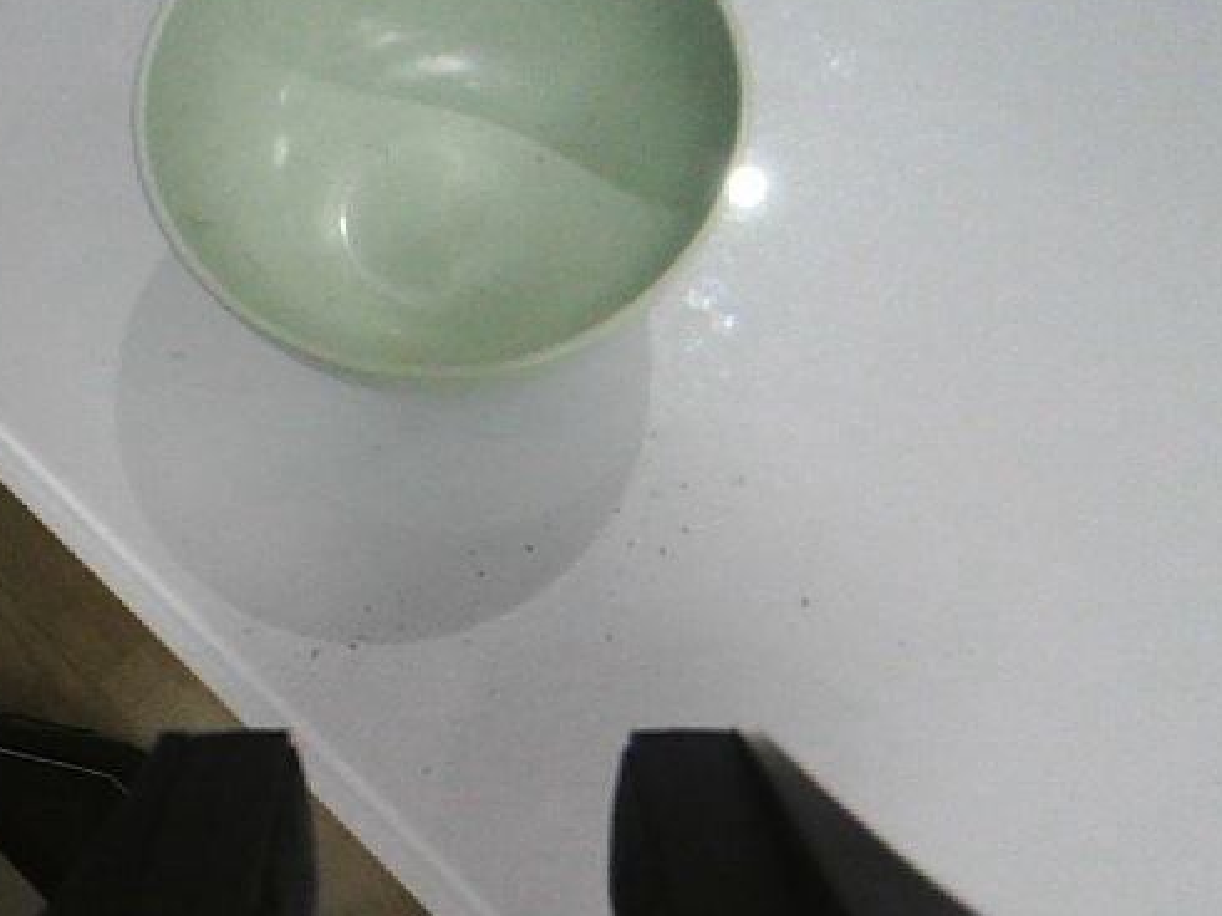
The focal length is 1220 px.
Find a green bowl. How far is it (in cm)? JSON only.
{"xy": [431, 148], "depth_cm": 31.9}
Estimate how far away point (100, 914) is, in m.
0.09
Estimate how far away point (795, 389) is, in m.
0.31
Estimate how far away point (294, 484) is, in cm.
30.8
